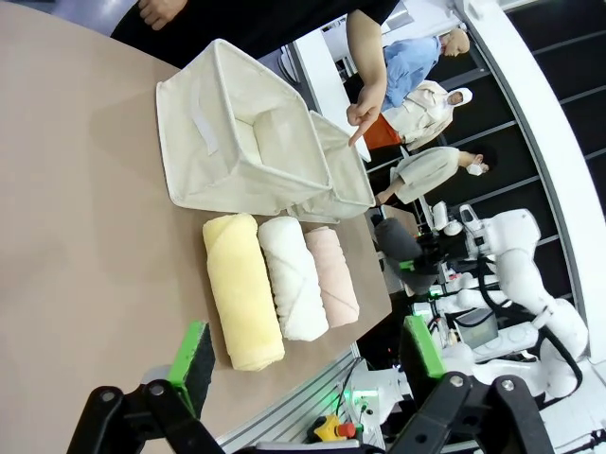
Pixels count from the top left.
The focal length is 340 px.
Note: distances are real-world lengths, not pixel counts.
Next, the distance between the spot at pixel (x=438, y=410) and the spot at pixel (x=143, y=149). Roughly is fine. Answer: ~47 centimetres.
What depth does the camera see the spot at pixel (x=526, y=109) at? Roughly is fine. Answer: ~335 centimetres.
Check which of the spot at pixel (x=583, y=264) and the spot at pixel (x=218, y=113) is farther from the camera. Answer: The spot at pixel (x=583, y=264).
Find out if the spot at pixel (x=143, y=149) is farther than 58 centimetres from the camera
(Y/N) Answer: N.
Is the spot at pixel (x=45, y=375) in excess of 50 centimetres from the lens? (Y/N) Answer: N.
